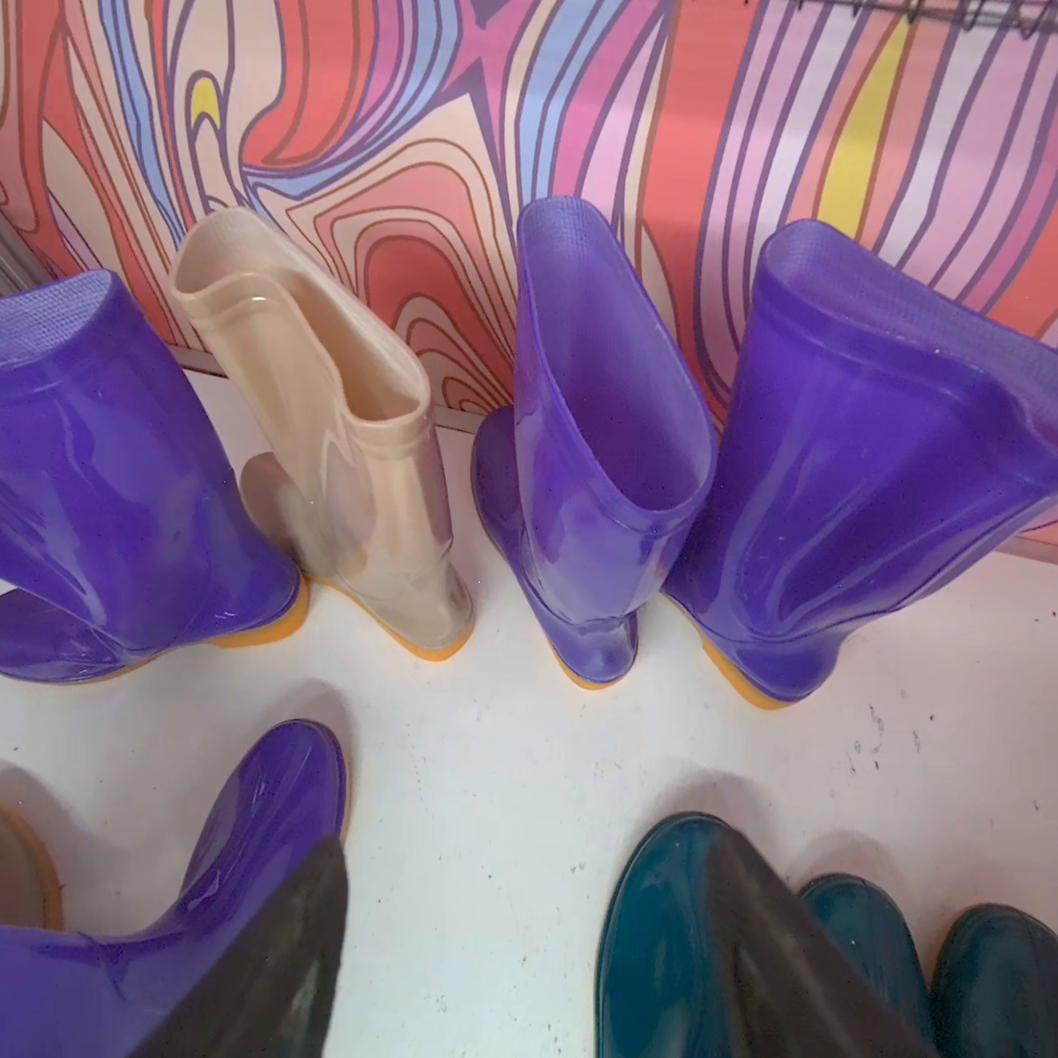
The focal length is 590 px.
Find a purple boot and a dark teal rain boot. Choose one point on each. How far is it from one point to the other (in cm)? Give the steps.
Purple boot: pixel (911, 428), depth ≈ 24.2 cm
Dark teal rain boot: pixel (1011, 994), depth ≈ 30.3 cm
Difference in the image plane ≈ 27.6 cm
Depth difference = 30.3 − 24.2 = 6.1 cm
Distance = √(difference in the image plane² + depth difference²) = √(27.6² + 6.1²) = 28.3 cm
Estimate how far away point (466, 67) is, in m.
0.37
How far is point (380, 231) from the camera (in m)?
0.47
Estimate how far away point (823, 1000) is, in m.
0.06
